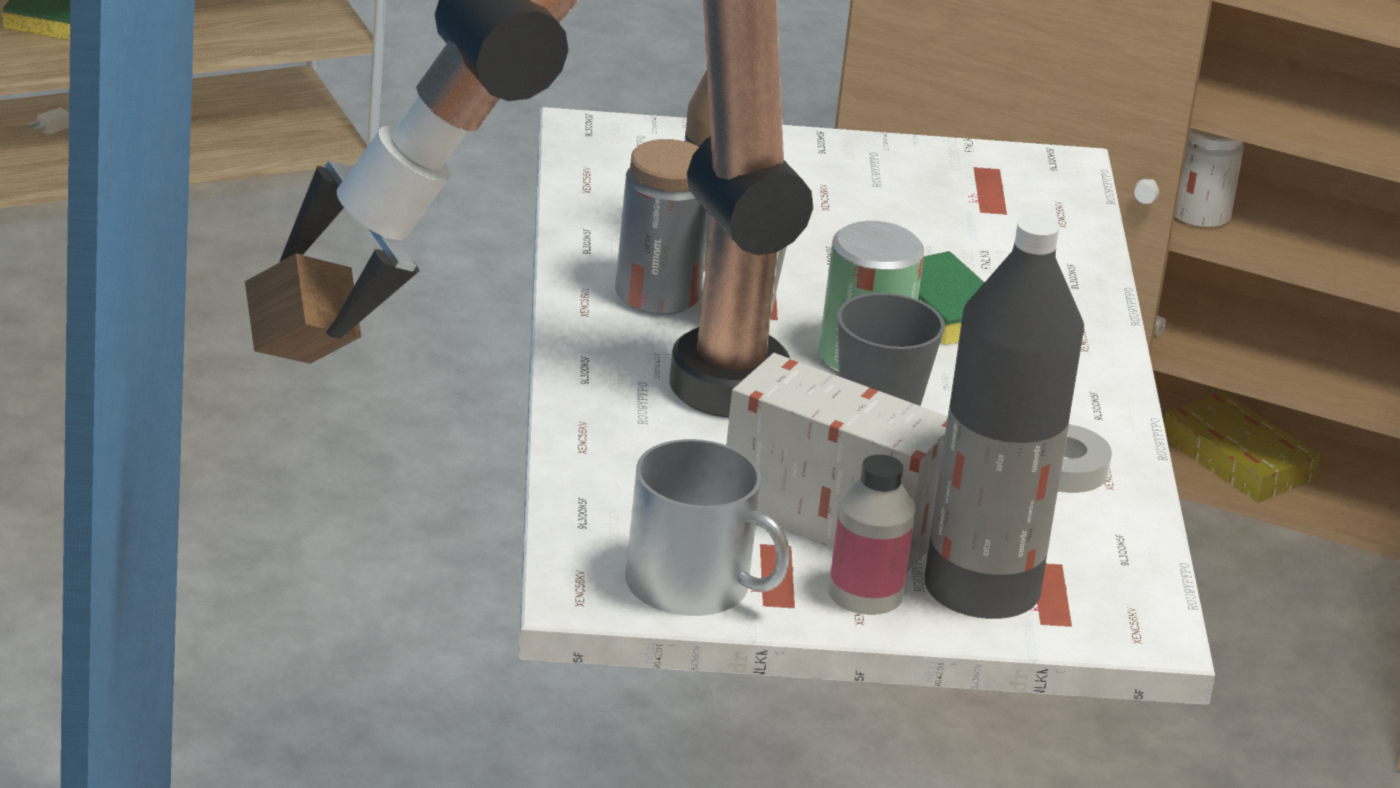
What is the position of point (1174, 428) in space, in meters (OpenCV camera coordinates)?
(0.559, 0.041, 4.894)

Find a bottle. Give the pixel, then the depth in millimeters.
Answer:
(872,539), 3024 millimeters

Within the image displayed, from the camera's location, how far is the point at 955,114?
4691 millimetres

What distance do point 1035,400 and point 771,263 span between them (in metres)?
0.336

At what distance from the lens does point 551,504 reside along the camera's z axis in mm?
3145

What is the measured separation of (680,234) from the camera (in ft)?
10.998

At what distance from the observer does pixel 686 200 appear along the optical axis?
10.947 ft

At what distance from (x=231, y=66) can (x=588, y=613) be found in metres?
2.281

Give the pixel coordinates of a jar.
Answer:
(660,231)

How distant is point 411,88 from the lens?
5518mm

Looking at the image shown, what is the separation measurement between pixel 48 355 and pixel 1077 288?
175.1 cm

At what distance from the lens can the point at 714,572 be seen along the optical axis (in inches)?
118.92

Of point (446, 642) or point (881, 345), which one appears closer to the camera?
point (881, 345)

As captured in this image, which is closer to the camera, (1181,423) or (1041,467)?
(1041,467)

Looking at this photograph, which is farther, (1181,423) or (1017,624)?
(1181,423)

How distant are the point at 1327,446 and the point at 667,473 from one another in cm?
201.8

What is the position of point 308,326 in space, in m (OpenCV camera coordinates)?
(-0.287, -0.049, 3.045)

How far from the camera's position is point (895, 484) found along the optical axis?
3018mm

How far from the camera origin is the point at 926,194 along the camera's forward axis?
3612 mm
